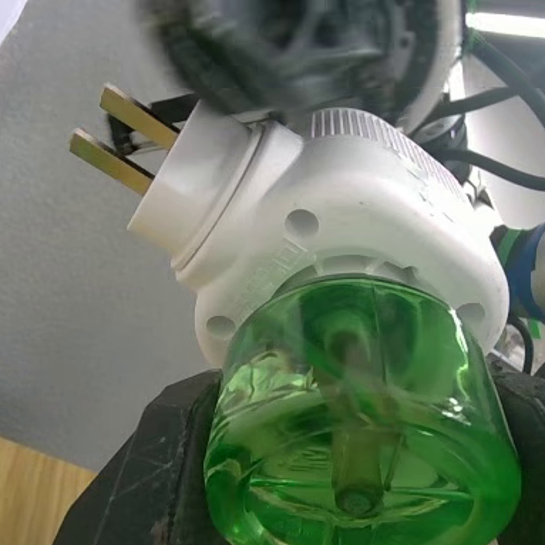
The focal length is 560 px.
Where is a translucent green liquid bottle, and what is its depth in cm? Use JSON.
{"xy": [362, 466], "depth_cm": 7.3}
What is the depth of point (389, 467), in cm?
7.3
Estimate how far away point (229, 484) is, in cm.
7.5
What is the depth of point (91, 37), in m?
0.53
